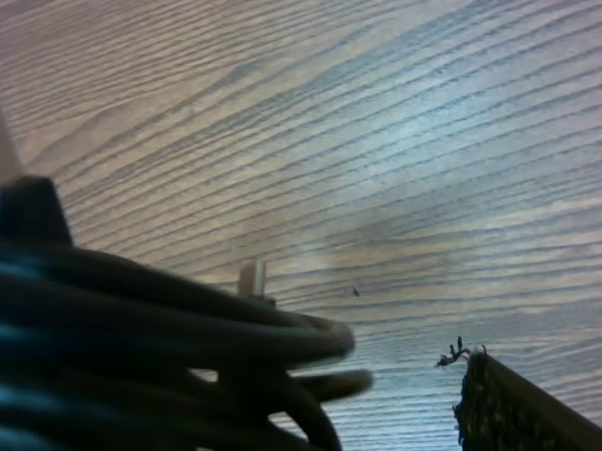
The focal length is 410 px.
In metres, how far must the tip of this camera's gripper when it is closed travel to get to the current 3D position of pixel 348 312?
0.143

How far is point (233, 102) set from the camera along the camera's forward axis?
0.247m

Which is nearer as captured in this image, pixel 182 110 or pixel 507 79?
pixel 507 79

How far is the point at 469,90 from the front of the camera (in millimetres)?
214

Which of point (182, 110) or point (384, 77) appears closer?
point (384, 77)

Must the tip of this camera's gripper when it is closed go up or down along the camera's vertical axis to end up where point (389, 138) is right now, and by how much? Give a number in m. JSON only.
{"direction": "up", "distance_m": 0.083}

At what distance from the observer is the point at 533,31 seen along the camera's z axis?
0.671 ft

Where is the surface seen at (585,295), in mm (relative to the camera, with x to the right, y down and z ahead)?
(147, 36, 204)

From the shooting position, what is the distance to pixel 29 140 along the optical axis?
28.5cm

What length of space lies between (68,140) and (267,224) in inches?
5.95

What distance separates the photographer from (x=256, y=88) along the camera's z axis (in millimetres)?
243

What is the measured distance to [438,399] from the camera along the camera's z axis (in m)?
0.225

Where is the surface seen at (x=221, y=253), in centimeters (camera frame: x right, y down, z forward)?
(-4.9, 1.7, 25.3)

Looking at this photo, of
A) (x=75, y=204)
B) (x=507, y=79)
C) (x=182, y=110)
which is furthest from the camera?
(x=75, y=204)

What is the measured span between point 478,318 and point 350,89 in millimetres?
146

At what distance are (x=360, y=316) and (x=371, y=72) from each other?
13.9 centimetres

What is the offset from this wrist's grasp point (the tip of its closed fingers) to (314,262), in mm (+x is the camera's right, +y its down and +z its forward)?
(5, -13, 144)

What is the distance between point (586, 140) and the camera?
0.201 m

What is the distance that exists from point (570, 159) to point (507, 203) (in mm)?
38

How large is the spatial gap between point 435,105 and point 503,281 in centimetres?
10.2

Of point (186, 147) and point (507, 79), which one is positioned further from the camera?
point (186, 147)

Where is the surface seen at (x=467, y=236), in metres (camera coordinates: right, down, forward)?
(0.090, 0.006, 0.217)

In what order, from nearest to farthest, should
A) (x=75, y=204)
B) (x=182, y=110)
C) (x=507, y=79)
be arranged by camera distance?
1. (x=507, y=79)
2. (x=182, y=110)
3. (x=75, y=204)

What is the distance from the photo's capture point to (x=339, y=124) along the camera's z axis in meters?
0.232

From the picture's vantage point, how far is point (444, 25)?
0.706 ft

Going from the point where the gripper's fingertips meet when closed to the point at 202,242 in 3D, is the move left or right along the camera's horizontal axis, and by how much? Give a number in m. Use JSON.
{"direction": "left", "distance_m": 0.064}

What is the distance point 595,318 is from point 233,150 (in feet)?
0.718
